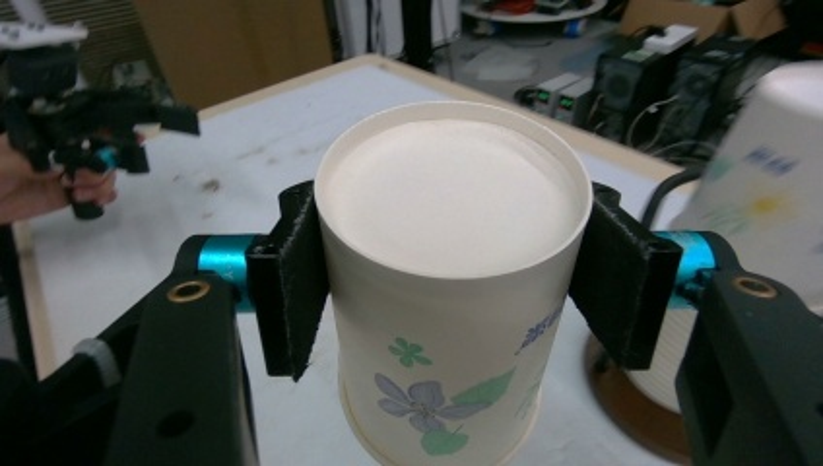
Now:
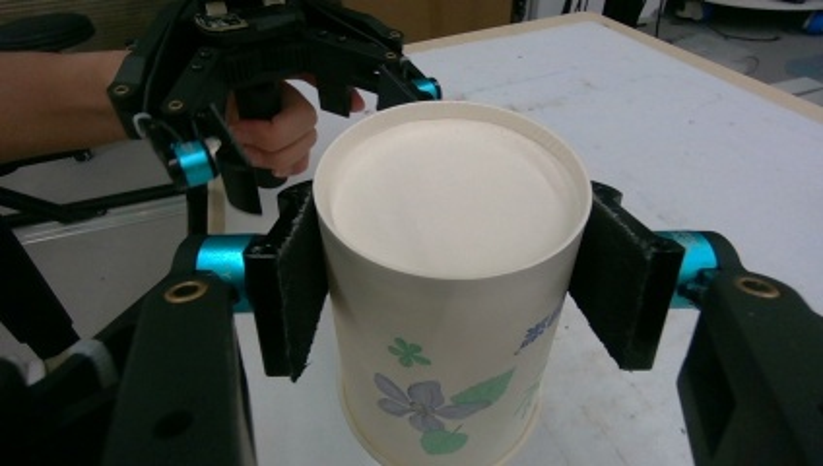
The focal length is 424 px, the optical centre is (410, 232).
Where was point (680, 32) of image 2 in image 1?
[479, 46]
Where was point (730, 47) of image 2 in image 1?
[518, 54]
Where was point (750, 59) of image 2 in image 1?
[533, 62]
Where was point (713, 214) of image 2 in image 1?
hidden
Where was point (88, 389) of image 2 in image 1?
on the gripper
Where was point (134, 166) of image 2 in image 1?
out of view
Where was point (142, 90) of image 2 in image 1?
out of view
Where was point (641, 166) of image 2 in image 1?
hidden
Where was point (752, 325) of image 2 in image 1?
on the gripper
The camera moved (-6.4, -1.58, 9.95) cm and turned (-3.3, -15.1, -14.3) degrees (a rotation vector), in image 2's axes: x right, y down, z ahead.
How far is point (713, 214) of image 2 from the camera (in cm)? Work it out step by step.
Same point in image 1: hidden, so can't triangulate
Depth by eye ≈ 29.2 cm
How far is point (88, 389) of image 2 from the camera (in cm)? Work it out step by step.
Same point in image 1: it moves with the camera, so can't triangulate
Depth by eye ≈ 6.7 cm
